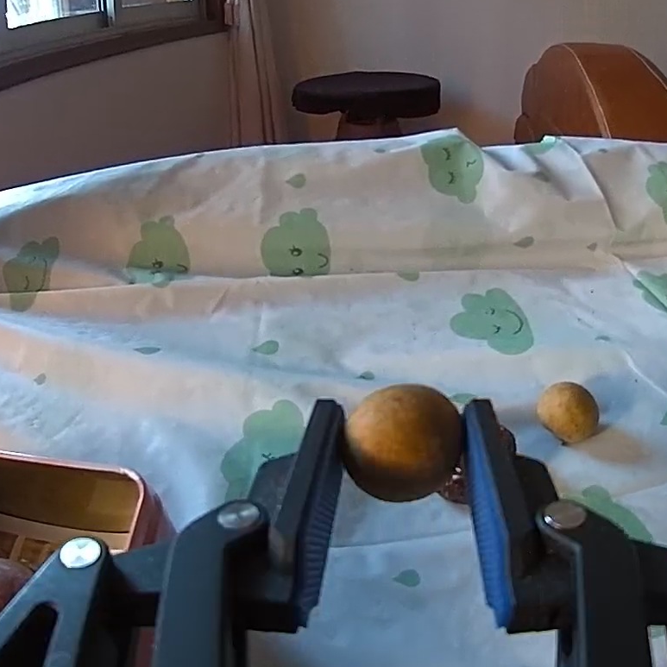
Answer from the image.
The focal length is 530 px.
versus the brownish fruit near column 405, row 430, the small tan fruit near column 568, row 410 in camera depth: farther
to get centred horizontally in the frame, the small tan fruit near column 568, row 410 needs to go left.
If the robot picked up the brownish fruit near column 405, row 430, it would carry it to the small tan fruit near column 568, row 410 by moving it to the right in the frame.
